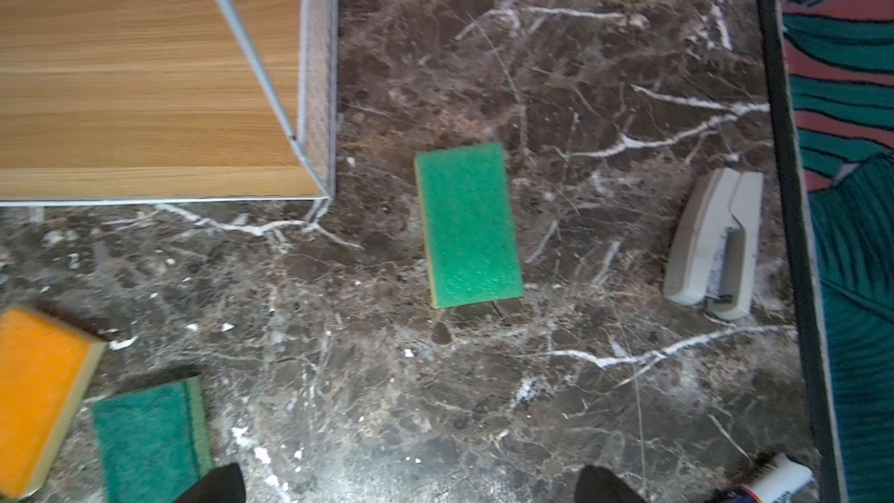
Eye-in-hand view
[request] Tell me if the green sponge located at [468, 223] would slide into a 16 cm opening without touching the sides. (yes/no)
[reply] Yes.
[request] How far does the camera sit from the yellow sponge located at [37, 363]?
[reply] Relative to the camera, the yellow sponge located at [37, 363] sits at a depth of 26.4 cm.
[request] What's the depth of the green sponge located at [468, 223] in this frame?
[reply] From the lens, the green sponge located at [468, 223] is about 27.5 cm away.
[request] What is the maximum extent of the green sponge located at [468, 223]?
[reply] From one end to the other, the green sponge located at [468, 223] is roughly 11.6 cm.
[request] Distance, the green sponge located at [468, 223] to the yellow sponge located at [37, 363]?
[reply] In the real scene, the green sponge located at [468, 223] and the yellow sponge located at [37, 363] are separated by 34.5 cm, point to point.
